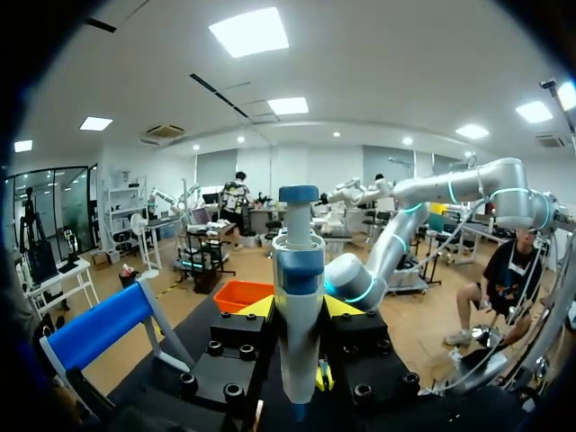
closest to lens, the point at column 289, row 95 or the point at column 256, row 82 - the point at column 256, row 82
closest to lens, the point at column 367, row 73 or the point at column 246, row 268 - the point at column 367, row 73
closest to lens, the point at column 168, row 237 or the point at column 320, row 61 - the point at column 320, row 61
